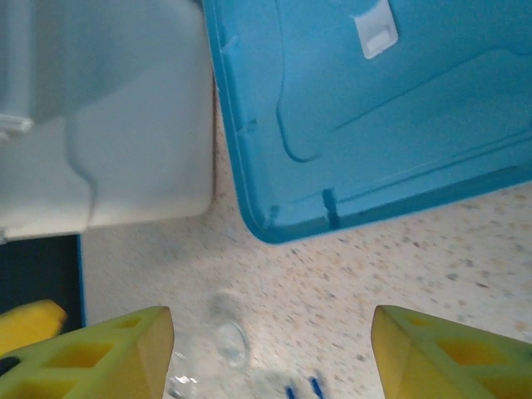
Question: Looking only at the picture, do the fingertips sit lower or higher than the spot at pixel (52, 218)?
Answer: In the picture, the fingertips appear lower than the spot at pixel (52, 218).

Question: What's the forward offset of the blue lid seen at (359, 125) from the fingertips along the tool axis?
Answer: The blue lid seen at (359, 125) is 11.0 cm ahead.

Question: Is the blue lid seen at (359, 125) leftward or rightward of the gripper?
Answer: Easy: right.

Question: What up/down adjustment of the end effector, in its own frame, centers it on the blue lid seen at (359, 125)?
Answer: The up/down move of the end effector in its own frame that lines it up with the blue lid seen at (359, 125) is 3.2 cm up.

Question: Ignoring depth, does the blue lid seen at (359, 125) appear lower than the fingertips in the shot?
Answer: No.

